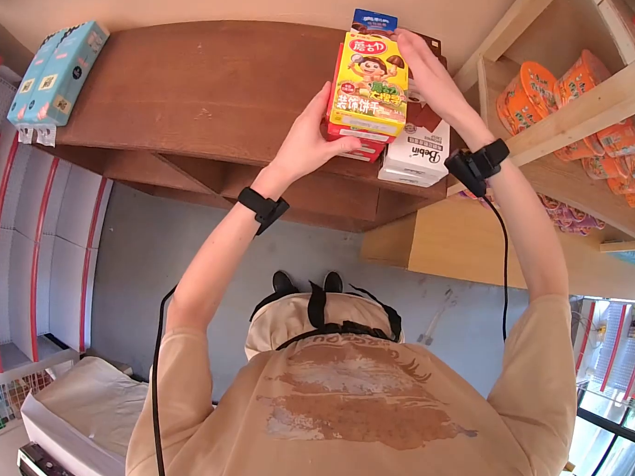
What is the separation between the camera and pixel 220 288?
1.203 feet

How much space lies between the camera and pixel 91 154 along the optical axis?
91.9 centimetres

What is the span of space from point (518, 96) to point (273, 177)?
16.99 inches

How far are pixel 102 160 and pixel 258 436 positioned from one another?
4.041 feet

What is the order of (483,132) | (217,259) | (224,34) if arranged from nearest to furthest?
(483,132) < (217,259) < (224,34)

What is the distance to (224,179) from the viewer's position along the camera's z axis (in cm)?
95.4

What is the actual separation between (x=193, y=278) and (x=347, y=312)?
0.938ft

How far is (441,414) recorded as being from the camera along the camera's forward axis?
236 millimetres

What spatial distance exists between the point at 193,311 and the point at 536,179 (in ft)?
2.17

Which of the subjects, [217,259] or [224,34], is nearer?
[217,259]

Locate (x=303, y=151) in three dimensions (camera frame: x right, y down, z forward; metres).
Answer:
(-0.019, -0.118, 0.379)

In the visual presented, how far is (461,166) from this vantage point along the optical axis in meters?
0.34

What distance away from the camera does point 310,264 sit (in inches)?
56.71

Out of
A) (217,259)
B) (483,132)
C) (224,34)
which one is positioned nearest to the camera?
(483,132)

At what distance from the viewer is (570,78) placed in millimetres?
266

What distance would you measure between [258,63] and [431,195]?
0.44 m

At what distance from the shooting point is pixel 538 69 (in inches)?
12.84

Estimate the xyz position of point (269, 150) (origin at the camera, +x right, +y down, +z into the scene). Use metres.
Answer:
(-0.086, -0.158, 0.495)

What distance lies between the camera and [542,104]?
1.061ft

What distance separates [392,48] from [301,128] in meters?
0.17

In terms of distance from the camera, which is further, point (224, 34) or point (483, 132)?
point (224, 34)

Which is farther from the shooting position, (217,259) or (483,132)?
(217,259)

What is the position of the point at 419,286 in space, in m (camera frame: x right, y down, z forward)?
(0.557, 0.272, 1.481)
